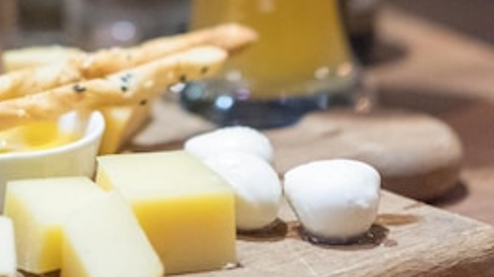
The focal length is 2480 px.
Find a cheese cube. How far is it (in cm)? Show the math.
Position in the image: (177, 207)
Endpoints: (116, 155), (234, 261)
Size in the image = √((234 - 116)² + (261 - 155)²) = 159 px
Actual size ≈ 4.5 cm
Depth = focal length × actual size / size in the image = 2480 × 4.5 / 159 = 70.2 cm
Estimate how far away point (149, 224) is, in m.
0.70
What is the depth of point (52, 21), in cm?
100.9
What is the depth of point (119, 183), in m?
0.71
